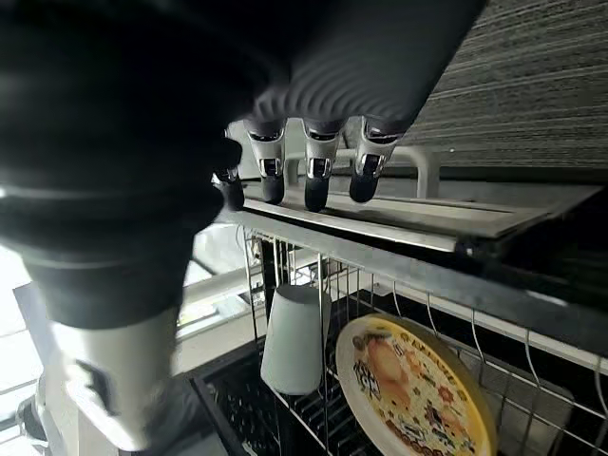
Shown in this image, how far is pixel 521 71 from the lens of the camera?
57.5 centimetres

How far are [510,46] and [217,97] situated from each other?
767 millimetres

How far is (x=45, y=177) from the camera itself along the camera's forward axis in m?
0.055

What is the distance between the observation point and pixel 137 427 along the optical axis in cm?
14.2

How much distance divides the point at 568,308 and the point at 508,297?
12 millimetres

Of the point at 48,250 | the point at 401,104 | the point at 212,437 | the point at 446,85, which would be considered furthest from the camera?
the point at 446,85

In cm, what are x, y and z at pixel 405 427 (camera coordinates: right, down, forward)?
(14.2, 23.1, 37.5)

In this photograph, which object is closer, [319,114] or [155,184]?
[155,184]

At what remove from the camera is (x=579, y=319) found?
0.072 meters

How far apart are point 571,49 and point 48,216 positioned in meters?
0.771

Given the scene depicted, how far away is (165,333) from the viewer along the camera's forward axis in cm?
8.2

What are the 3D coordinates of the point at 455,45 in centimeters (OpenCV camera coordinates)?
(4.0, -4.8, 7.3)

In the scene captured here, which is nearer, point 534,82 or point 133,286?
point 133,286

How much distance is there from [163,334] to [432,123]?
82.3 cm

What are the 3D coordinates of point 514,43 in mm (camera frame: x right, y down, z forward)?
(428, -383, 572)

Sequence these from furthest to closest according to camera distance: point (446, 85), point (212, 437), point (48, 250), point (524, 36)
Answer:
point (446, 85) → point (524, 36) → point (212, 437) → point (48, 250)

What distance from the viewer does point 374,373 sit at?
0.404 m

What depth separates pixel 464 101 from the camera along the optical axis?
671 mm

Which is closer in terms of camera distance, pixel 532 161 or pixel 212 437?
pixel 212 437

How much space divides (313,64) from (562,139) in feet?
2.327

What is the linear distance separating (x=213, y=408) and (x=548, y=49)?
832 mm

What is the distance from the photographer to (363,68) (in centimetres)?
6.6

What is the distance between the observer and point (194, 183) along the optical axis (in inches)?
2.55
